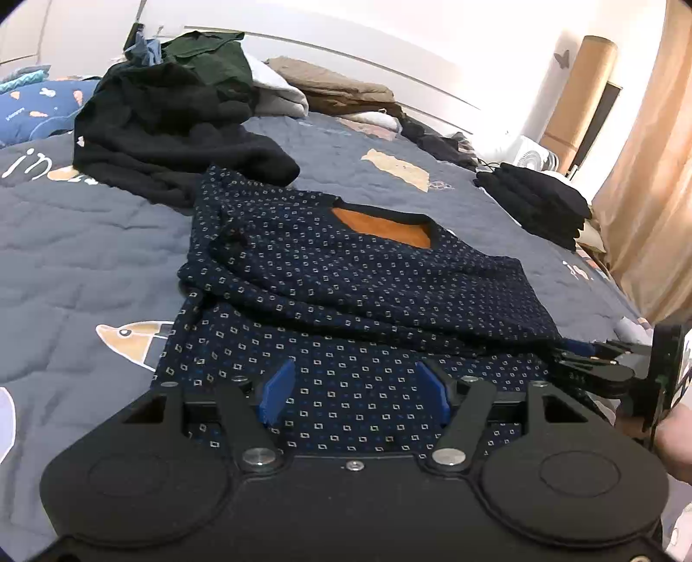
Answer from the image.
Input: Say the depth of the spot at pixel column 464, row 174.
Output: 103.8 cm
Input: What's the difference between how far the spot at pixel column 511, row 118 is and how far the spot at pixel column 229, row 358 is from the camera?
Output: 149.5 cm
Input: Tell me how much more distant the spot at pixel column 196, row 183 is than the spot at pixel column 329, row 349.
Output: 8.8 cm
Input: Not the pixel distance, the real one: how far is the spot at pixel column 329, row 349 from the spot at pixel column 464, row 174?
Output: 99.4 cm
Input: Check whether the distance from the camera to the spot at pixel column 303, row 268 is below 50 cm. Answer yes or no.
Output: Yes
